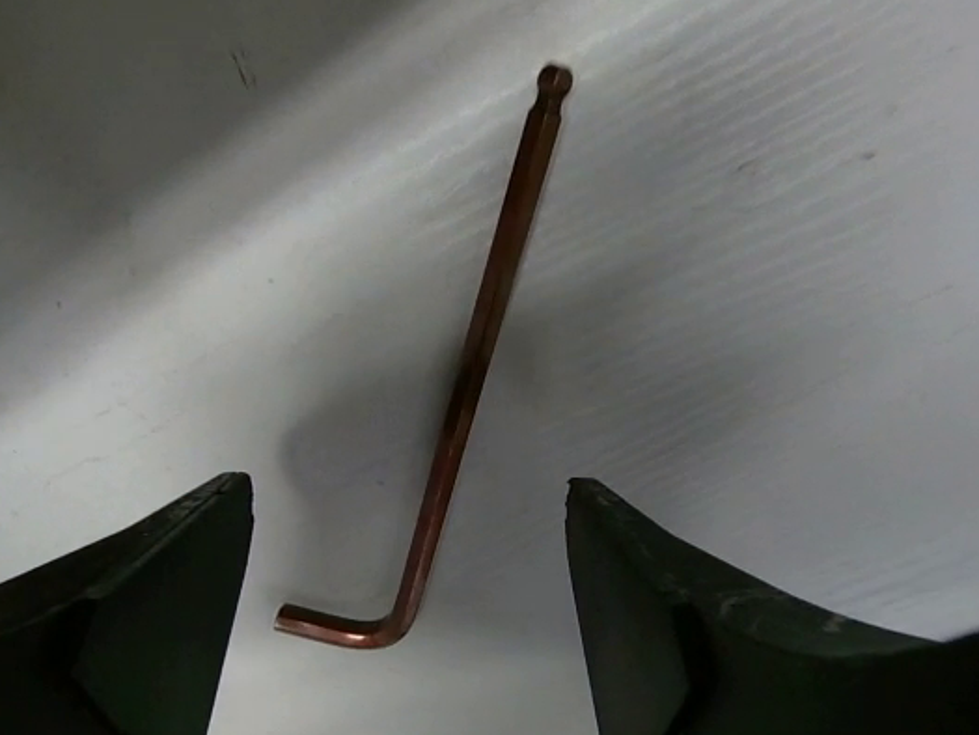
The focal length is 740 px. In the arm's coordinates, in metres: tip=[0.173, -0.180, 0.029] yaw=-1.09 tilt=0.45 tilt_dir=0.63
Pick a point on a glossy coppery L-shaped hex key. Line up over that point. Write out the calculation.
Glossy coppery L-shaped hex key: pixel (303, 622)
Where the gripper would land: (414, 450)
Error right in the image ~ -0.030 m
Error up in the image ~ -0.052 m
Image right, in the arm's axes = (cos(yaw), sin(yaw)) = (cos(-1.09), sin(-1.09)) = (0.462, -0.887)
Image up, in the arm's axes = (-sin(yaw), cos(yaw)) = (0.887, 0.462)
Move = error right * image right + error up * image up = -0.030 * (0.462, -0.887) + (-0.052) * (0.887, 0.462) = (-0.060, 0.003) m
Target = tip + move = (0.173, -0.180) + (-0.060, 0.003) = (0.113, -0.177) m
Distance to move = sqrt((-0.060)**2 + 0.003**2) = 0.060 m
Lined up already (within 0.02 m)? 0.060 >= 0.02, so no
